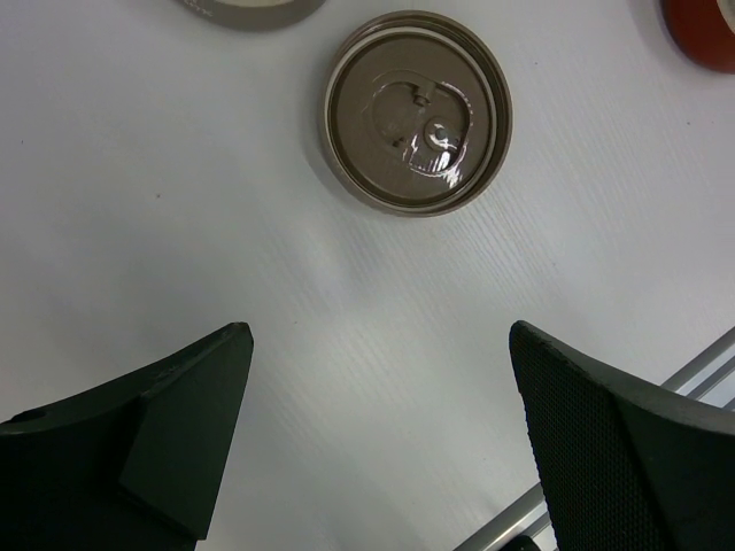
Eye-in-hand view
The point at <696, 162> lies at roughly 321 mm from the camera.
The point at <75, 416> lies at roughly 72 mm from the camera.
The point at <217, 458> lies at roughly 121 mm from the camera.
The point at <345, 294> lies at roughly 274 mm from the camera.
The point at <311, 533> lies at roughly 282 mm from the camera.
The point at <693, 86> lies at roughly 314 mm from the camera.
